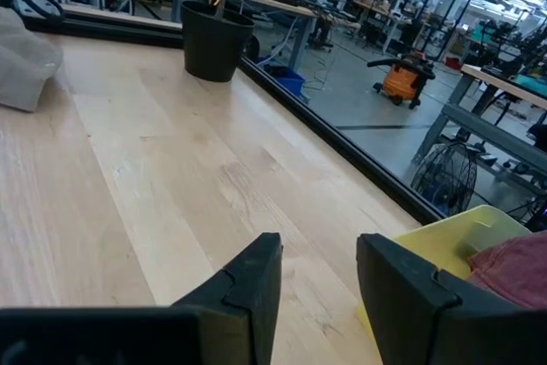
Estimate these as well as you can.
For a straight-on approach to the grey hat at (12, 60), shift the end effector 279 mm left and 56 mm up.
For alignment with the bin at (446, 241), the direction of travel is right.
The fingertips would draw level with the bin at (446, 241) after a forward move of 183 mm.
From the wrist cam's viewpoint, getting the tool on the bin at (446, 241) means going down.
